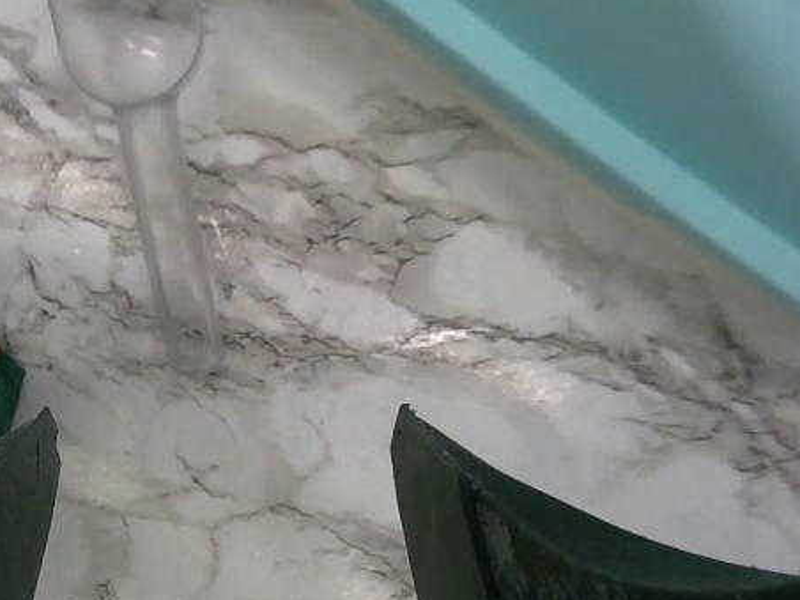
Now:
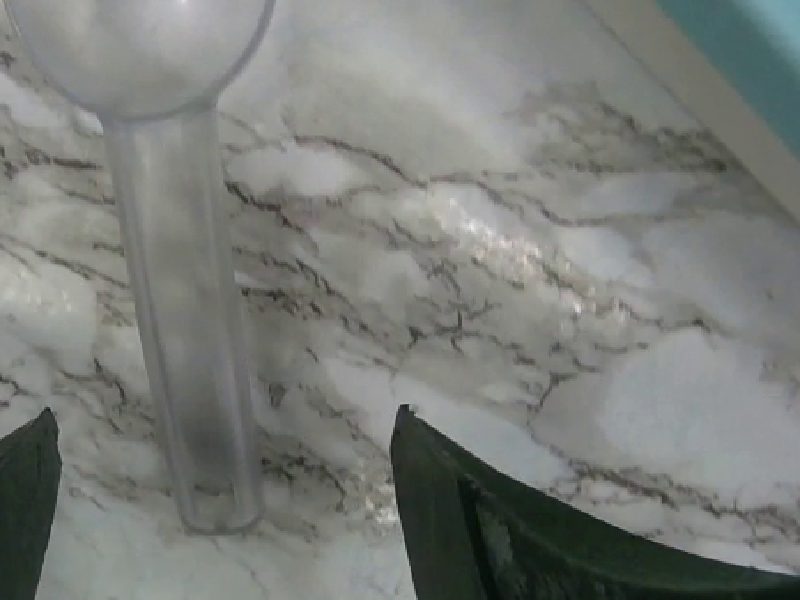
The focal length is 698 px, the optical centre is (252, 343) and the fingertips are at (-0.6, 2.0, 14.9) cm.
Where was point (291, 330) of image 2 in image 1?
[233, 247]
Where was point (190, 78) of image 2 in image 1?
[160, 84]
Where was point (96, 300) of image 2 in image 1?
[110, 241]
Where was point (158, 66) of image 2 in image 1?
[142, 83]
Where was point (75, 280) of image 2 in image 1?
[96, 230]
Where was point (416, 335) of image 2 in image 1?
[311, 243]
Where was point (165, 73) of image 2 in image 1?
[146, 85]
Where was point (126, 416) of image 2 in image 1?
[132, 316]
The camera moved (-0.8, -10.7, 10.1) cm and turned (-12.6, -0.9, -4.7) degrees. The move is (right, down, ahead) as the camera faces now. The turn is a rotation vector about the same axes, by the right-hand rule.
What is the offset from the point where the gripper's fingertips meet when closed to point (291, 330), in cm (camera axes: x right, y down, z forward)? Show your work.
Match in image 1: (233, 247)
Lens distortion: small
With the camera's turn undone = (233, 247) rotated by (12.6, 0.9, 4.7) degrees = (258, 82)
Parallax in y = 82 − 330 = -248 px
Pixels from centre = 82 − 343 = -261 px
Depth = (focal length × move down − pixels from centre × move ahead) / parallax = (698 × (-10.7) − (-261) × 10.1) / (-248) = (-7468.6 − (-2636.1)) / (-248) = -4832.5 / (-248) = 19.5 cm
Right of the camera = (x − centre x) × depth / focal length = (291 − 252) × 19.5 / 698 = 1.1 cm
Down from the camera = (y − centre y) × depth / focal length = (330 − 343) × 19.5 / 698 = -0.4 cm
Offset = (right, down, depth) − fingertips = (1.1, -0.4, 19.5) − (-0.6, 2.0, 14.9) = (1.7, -2.4, 4.6) cm
Is that point where the fingertips would close? no
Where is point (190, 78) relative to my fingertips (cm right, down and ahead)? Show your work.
Match in image 1: (160, 84)
Lens distortion: small
With the camera's turn undone = (160, 84) rotated by (12.6, 0.9, 4.7) degrees = (192, -116)
Parallax in y = -116 − 78 = -194 px
Pixels from centre = -116 − 343 = -459 px
Depth = (focal length × move down − pixels from centre × move ahead) / parallax = (698 × (-10.7) − (-459) × 10.1) / (-194) = (-7468.6 − (-4635.9)) / (-194) = -2832.7 / (-194) = 14.6 cm
Right of the camera = (x − centre x) × depth / focal length = (190 − 252) × 14.6 / 698 = -1.3 cm
Down from the camera = (y − centre y) × depth / focal length = (78 − 343) × 14.6 / 698 = -5.5 cm
Offset = (right, down, depth) − fingertips = (-1.3, -5.5, 14.6) − (-0.6, 2.0, 14.9) = (-0.7, -7.5, -0.3) cm
Is that point where the fingertips would close? no
